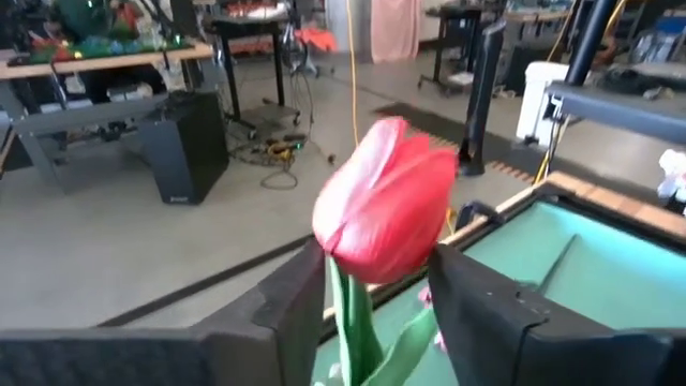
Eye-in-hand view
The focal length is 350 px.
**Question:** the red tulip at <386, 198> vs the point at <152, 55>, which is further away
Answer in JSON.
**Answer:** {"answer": "point at <152, 55>"}

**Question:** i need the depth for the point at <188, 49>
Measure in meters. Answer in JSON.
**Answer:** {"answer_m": 2.42}

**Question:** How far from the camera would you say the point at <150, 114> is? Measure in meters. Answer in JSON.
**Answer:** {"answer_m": 2.14}

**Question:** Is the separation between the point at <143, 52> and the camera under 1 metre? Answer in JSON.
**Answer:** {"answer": false}

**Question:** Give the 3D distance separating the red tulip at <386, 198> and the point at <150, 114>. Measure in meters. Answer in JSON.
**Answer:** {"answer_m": 2.43}

